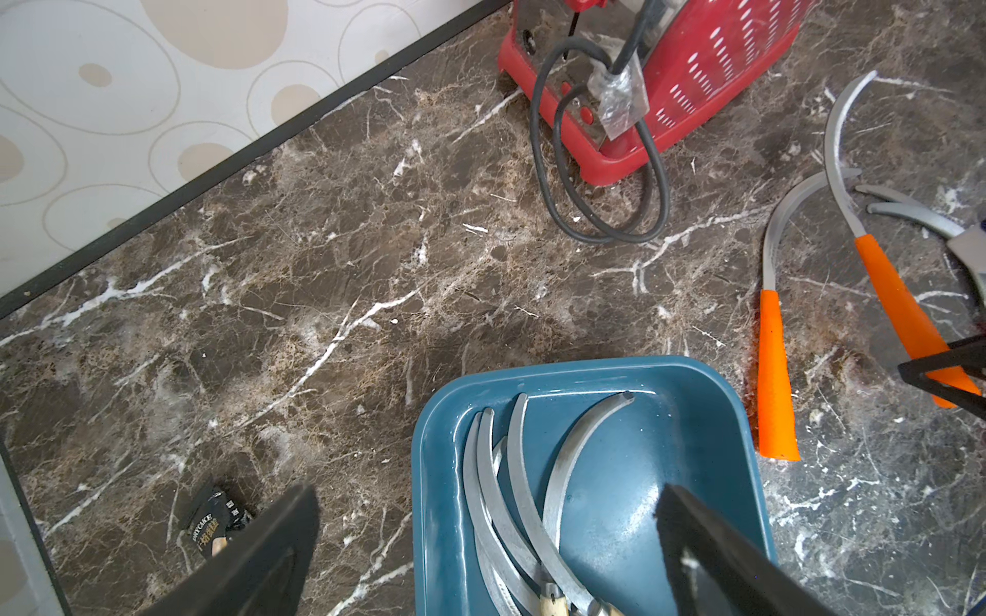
the dark teal tray at (676, 437) left-right relation to gripper - Right.
estimated depth of the dark teal tray at (676, 437) - 0.311m.
